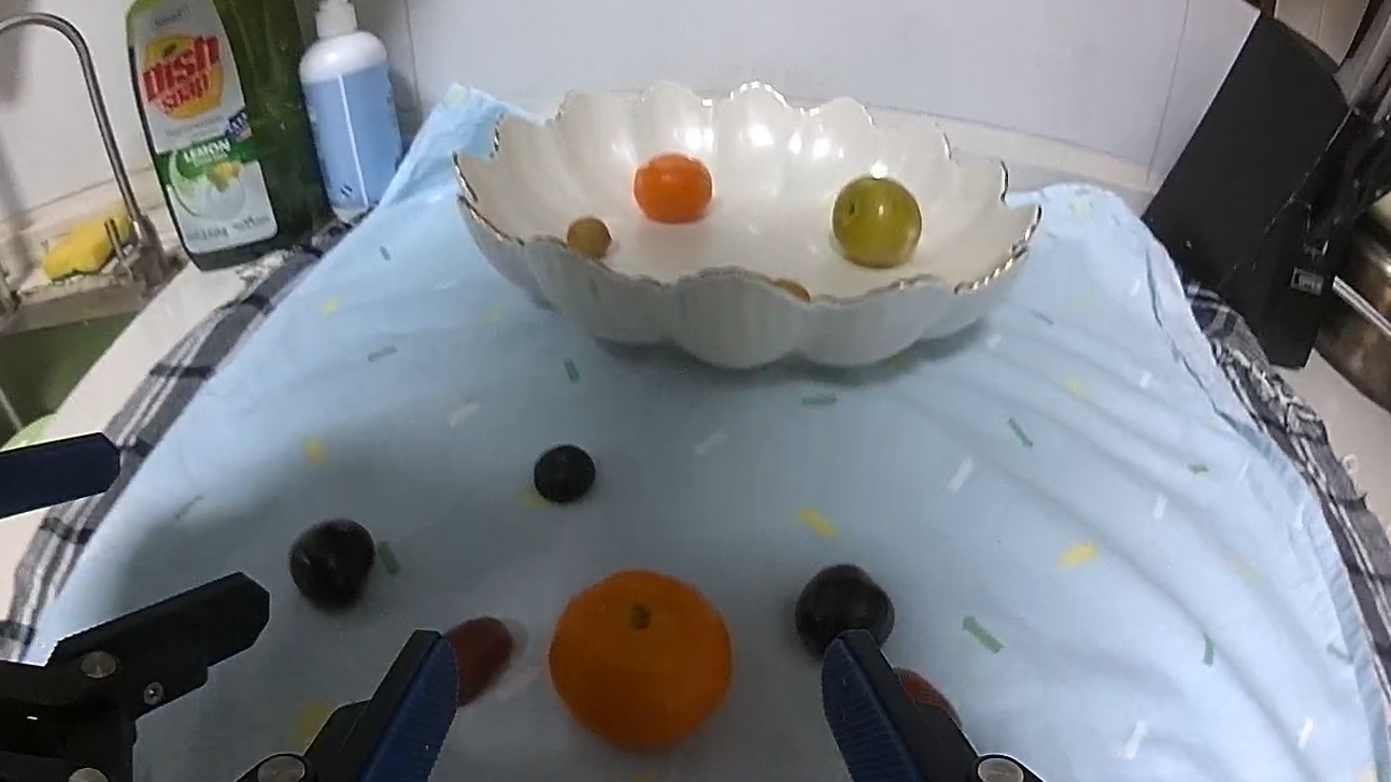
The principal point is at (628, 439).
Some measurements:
**Question:** What is the 3D position of the tangerine relative to the camera, given as x, y, z in inches with axes x right, y down, z forward?
**Answer:** (0.7, -6.0, 13.8)

